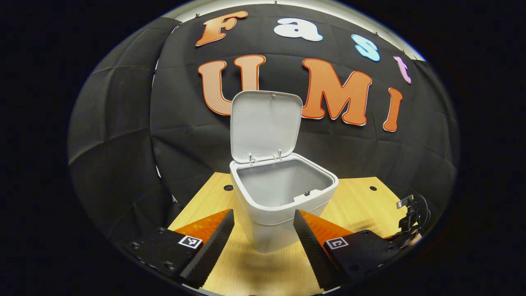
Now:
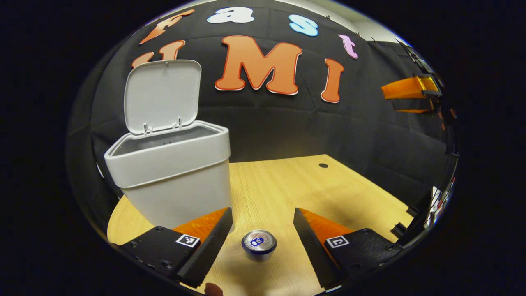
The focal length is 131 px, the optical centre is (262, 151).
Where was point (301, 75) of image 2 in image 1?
[369, 105]
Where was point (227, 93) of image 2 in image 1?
[308, 120]
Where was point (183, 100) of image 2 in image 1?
[284, 133]
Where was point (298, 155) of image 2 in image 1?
[355, 177]
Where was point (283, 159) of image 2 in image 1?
[343, 180]
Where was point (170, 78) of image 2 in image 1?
[274, 111]
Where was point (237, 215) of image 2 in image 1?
hidden
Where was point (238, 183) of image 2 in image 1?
hidden
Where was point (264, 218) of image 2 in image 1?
hidden
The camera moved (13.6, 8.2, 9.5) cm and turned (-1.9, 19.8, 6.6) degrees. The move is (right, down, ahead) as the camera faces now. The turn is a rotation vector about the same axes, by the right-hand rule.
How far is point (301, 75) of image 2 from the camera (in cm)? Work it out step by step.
Same point in image 1: (369, 105)
Lens distortion: too large to triangulate
Depth by eye ≈ 50.2 cm
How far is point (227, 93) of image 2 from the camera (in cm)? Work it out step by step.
Same point in image 1: (308, 120)
Lens distortion: too large to triangulate
Depth by eye ≈ 46.8 cm
